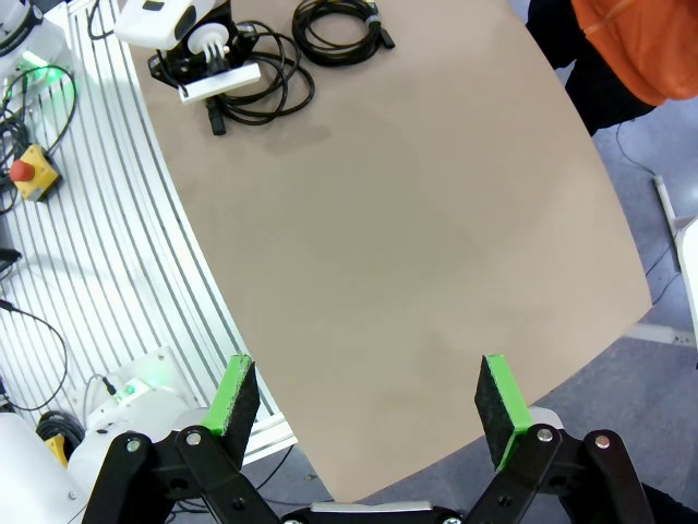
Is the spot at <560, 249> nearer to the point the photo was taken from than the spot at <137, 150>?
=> yes
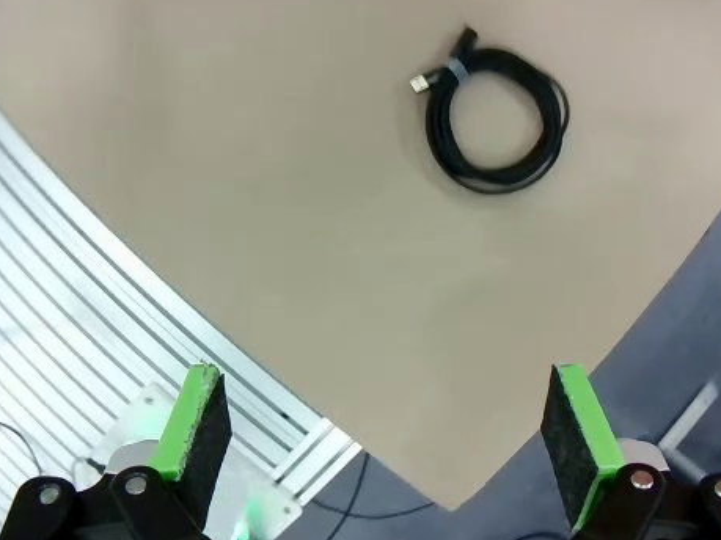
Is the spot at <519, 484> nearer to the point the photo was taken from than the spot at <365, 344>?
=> no
